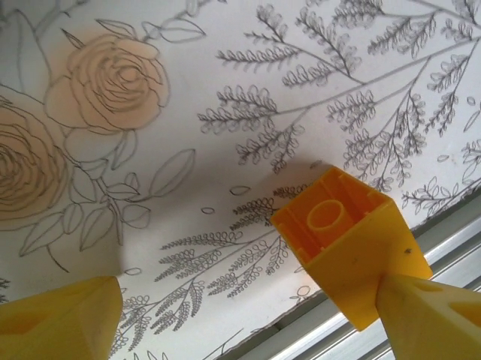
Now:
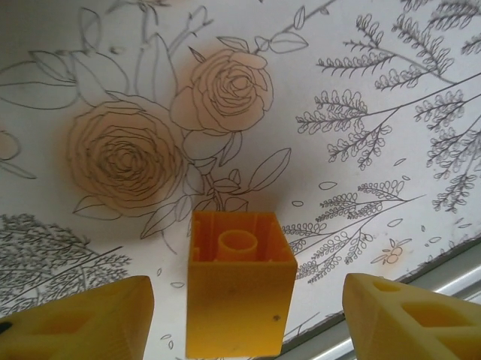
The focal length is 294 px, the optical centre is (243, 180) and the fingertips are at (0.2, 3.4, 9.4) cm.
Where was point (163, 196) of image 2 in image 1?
[45, 205]
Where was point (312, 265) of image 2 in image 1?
[230, 277]
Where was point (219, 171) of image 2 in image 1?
[113, 175]
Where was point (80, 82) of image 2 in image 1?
out of view
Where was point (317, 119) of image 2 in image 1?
[222, 117]
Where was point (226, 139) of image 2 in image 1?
[118, 138]
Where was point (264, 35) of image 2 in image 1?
[153, 21]
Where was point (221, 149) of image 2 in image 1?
[112, 150]
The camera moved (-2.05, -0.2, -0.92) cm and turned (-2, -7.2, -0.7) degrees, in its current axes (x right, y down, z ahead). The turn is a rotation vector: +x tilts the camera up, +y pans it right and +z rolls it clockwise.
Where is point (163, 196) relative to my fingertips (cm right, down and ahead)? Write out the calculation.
Same point in image 1: (45, 205)
Lens distortion: small
Corrected for the turn = (45, 205) rotated by (2, 7.2, 0.7) degrees = (95, 191)
Shift in x = 95 - 163 = -68 px
Pixels from centre = 95 - 243 = -148 px
Depth = (focal length * move right - pixels from centre * move ahead) / shift = (294 * (-2.05) - (-148) * (-0.92)) / (-68) = (-602.7 - 136.16) / (-68) = -738.86 / (-68) = 10.9 cm
Right of the camera = (x - centre x) * depth / focal length = (163 - 243) * 10.9 / 294 = -3.0 cm
Down from the camera = (y - centre y) * depth / focal length = (196 - 180) * 10.9 / 294 = 0.6 cm
From the fingertips = (right, down, depth) - fingertips = (-3.0, 0.6, 10.9) - (0.2, 3.4, 9.4) = (-3.2, -2.8, 1.5) cm
If I closed now, would that point be between the fingertips? no
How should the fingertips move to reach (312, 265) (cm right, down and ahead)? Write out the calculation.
Same point in image 1: (230, 277)
Lens distortion: small
Corrected for the turn = (230, 277) rotated by (2, 7.2, 0.7) degrees = (266, 266)
Shift in x = 266 - 312 = -46 px
Pixels from centre = 266 - 243 = 23 px
Depth = (focal length * move right - pixels from centre * move ahead) / shift = (294 * (-2.05) - 23 * (-0.92)) / (-46) = (-602.7 - (-21.16)) / (-46) = -581.54 / (-46) = 12.6 cm
Right of the camera = (x - centre x) * depth / focal length = (312 - 243) * 12.6 / 294 = 3.0 cm
Down from the camera = (y - centre y) * depth / focal length = (265 - 180) * 12.6 / 294 = 3.6 cm
From the fingertips = (right, down, depth) - fingertips = (3.0, 3.6, 12.6) - (0.2, 3.4, 9.4) = (2.8, 0.2, 3.2) cm
If I closed now, would that point be between the fingertips? no
